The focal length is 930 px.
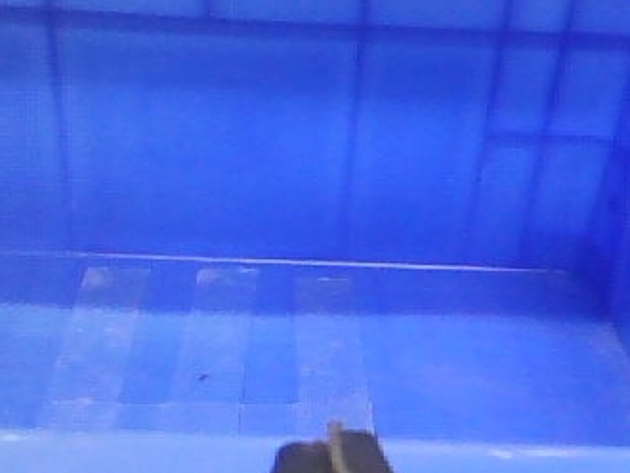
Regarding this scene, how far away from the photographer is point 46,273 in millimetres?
447

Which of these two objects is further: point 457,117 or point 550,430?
point 457,117

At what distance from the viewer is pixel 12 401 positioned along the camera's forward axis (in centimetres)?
37.4

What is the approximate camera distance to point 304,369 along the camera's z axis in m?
0.399

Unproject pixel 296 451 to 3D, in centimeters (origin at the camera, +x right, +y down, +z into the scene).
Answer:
(-0.2, 2.5, 10.8)

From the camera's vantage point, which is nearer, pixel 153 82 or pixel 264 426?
pixel 264 426

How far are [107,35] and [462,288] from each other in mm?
202

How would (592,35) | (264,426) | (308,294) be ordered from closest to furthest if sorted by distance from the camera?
1. (264,426)
2. (592,35)
3. (308,294)

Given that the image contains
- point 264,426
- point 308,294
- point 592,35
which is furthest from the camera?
point 308,294

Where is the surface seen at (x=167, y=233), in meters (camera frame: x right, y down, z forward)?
(-0.072, -0.001, 0.455)

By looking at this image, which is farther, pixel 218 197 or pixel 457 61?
pixel 218 197

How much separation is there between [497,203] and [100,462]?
340 mm

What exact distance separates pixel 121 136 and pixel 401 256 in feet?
0.482

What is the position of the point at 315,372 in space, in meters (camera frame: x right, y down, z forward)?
(0.000, 0.058, 0.398)

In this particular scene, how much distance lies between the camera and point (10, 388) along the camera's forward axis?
38.0 cm

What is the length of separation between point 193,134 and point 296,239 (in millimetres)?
73

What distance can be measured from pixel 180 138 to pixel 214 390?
0.119m

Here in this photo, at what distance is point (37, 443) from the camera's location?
5.34 inches

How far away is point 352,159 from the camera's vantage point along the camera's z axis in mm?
436

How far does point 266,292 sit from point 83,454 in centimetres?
30.8

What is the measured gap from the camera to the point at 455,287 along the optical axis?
0.455 meters

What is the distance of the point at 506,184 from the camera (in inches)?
17.46

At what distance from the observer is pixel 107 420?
1.205 feet
